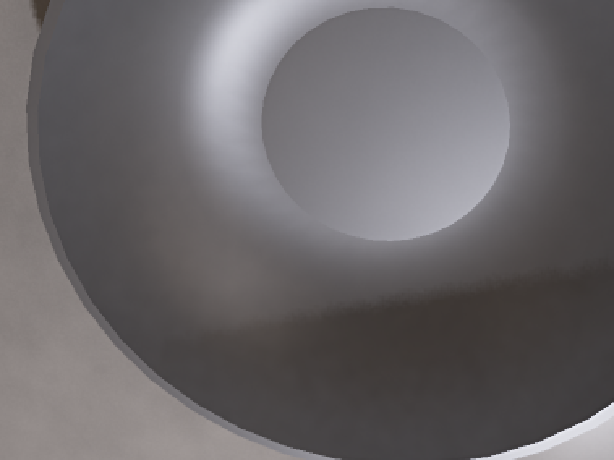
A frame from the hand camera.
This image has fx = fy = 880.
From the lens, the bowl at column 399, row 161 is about 0.242 metres away.
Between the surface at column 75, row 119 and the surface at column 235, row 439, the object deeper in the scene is the surface at column 235, row 439.
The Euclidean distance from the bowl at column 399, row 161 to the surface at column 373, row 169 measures 0.007 metres.
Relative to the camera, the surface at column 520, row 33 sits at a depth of 0.220 metres.
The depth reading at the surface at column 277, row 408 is 0.249 metres.
